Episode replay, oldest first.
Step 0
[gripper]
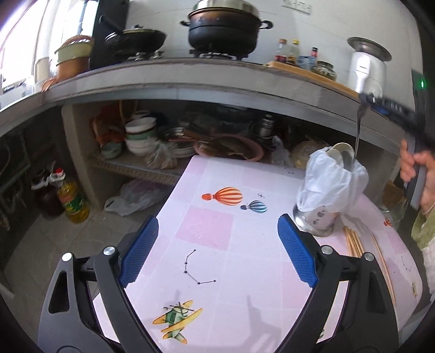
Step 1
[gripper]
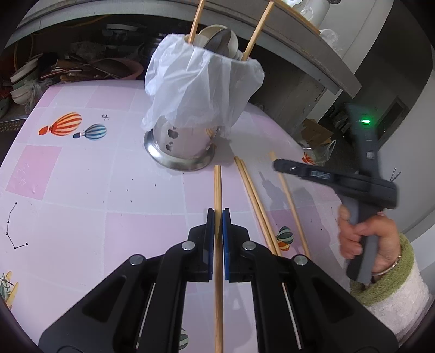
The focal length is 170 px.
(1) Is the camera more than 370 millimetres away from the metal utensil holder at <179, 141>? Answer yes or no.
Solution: No.
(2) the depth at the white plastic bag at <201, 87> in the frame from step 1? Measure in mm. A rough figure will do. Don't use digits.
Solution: One hundred thirty-nine millimetres.
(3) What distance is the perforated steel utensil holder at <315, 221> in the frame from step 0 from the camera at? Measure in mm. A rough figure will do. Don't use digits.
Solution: Three hundred three millimetres.
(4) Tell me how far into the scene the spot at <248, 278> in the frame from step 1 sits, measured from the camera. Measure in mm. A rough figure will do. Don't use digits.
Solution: Sixty-six millimetres.
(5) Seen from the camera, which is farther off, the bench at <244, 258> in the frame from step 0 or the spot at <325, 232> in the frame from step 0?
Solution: The spot at <325, 232> in the frame from step 0.
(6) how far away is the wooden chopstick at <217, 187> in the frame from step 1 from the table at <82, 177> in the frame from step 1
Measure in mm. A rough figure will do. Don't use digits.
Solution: One hundred eighty millimetres.
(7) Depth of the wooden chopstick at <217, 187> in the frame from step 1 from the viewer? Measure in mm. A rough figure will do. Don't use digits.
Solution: One hundred forty-three millimetres.
